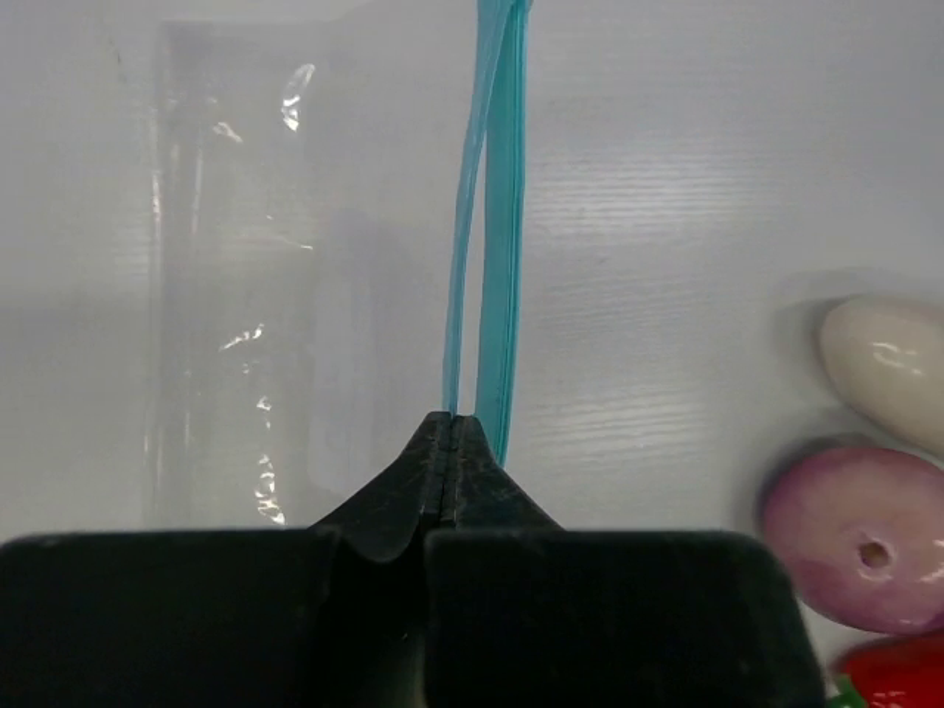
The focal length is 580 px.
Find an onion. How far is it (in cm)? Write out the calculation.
Position in the image: (853, 515)
Edges: (852, 447), (852, 626)
Apparent span = 626 - 447 = 179 px
Physical span ≈ 7.4 cm
Depth = focal length × physical span / apparent span = 580 × 7.4 / 179 = 24.0 cm
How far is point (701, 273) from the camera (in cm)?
26.0
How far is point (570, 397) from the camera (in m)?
0.264
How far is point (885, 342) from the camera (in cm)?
22.9
